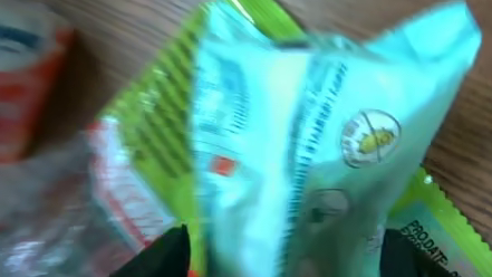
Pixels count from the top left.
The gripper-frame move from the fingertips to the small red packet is 11 centimeters to the left, 4 centimeters up and 6 centimeters forward.
